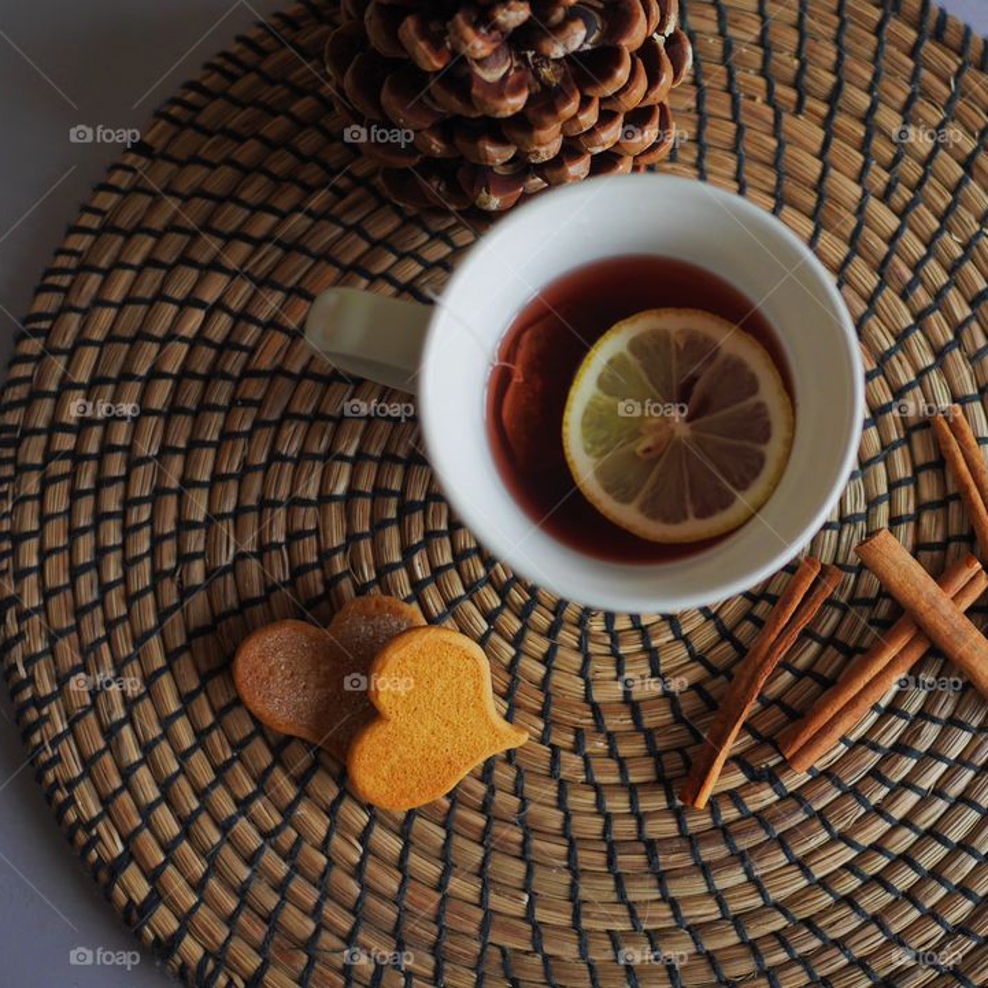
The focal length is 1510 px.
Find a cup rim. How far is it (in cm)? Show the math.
Location: (743, 572)
Edges: (648, 613), (652, 173)
Size in the image = sqrt((652 - 648)**2 + (613 - 173)**2) = 440 px
Physical size ~ 10.0 cm
Distance from the camera = focal length * physical size / size in the image = 1510 * 10.0 / 440 = 34.3 cm
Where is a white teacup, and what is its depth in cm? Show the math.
Location: (552, 252)
Edges: (310, 318), (861, 417)
Size in the image = sqrt((861 - 310)**2 + (417 - 318)**2) = 560 px
Physical size ~ 13.2 cm
Distance from the camera = focal length * physical size / size in the image = 1510 * 13.2 / 560 = 35.6 cm
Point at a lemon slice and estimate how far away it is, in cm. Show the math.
Location: (677, 426)
Edges: (674, 309), (680, 541)
Size in the image = sqrt((680 - 674)**2 + (541 - 309)**2) = 232 px
Physical size ~ 5.9 cm
Distance from the camera = focal length * physical size / size in the image = 1510 * 5.9 / 232 = 38.4 cm
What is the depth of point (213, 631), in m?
0.411
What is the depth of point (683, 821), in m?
0.409
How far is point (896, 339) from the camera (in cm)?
41.4
